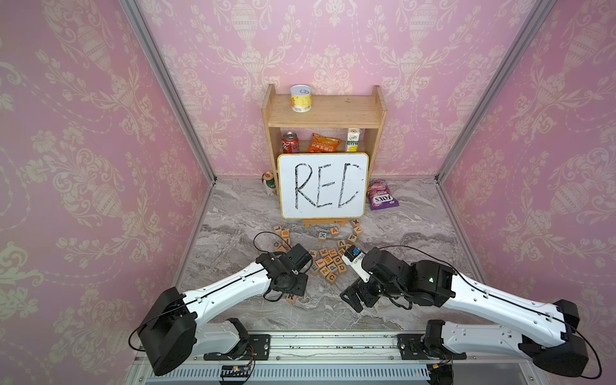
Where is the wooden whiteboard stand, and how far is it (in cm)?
(343, 222), 100.9 cm
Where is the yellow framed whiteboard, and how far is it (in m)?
(335, 190), 0.955 m
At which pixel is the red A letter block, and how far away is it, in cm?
(333, 231), 99.4 cm
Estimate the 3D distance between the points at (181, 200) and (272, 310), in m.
0.589
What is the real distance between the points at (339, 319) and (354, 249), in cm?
34.4
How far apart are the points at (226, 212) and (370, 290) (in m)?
0.762
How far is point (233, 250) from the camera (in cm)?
97.6
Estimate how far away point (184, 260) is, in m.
1.001
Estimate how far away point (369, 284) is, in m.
0.599
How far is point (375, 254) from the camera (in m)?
0.533
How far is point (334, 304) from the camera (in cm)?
83.9
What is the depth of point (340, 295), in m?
0.661
